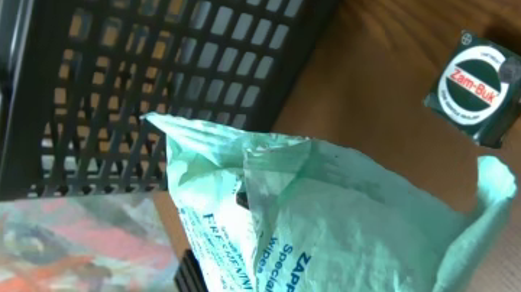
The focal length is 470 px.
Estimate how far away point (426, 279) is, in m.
0.073
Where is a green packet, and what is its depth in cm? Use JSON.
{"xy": [339, 255], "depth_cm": 7.5}
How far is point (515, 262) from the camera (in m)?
0.320
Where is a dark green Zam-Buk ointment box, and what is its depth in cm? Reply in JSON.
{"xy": [491, 81], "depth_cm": 32.0}
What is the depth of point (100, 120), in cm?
42.8
